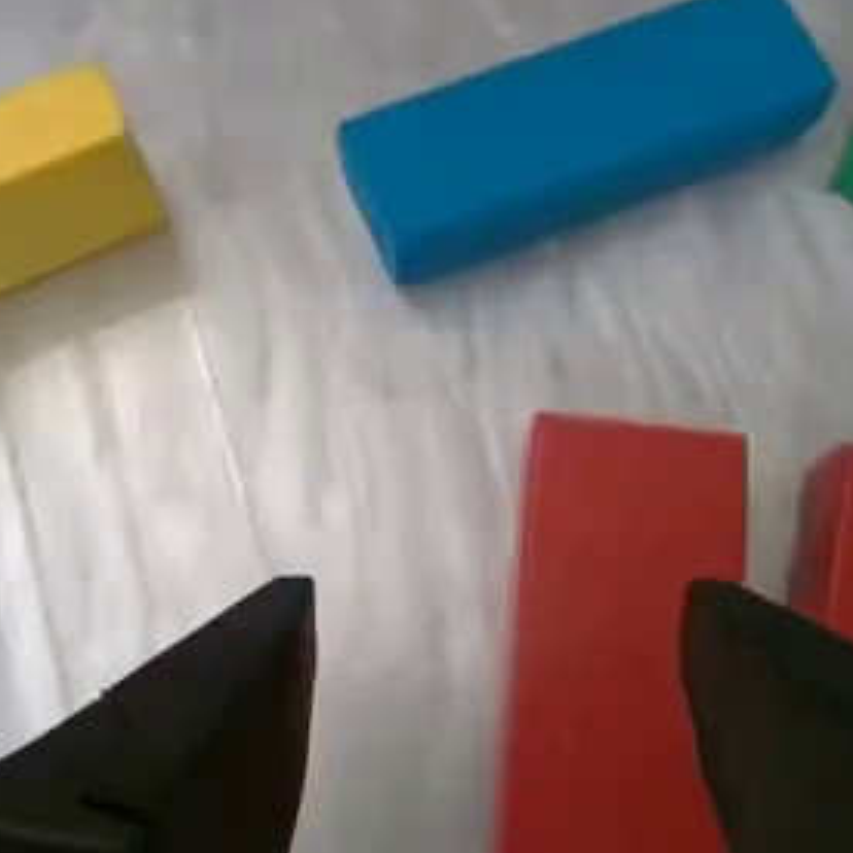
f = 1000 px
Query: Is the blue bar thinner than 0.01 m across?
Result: No.
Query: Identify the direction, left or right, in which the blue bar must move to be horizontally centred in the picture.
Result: Left.
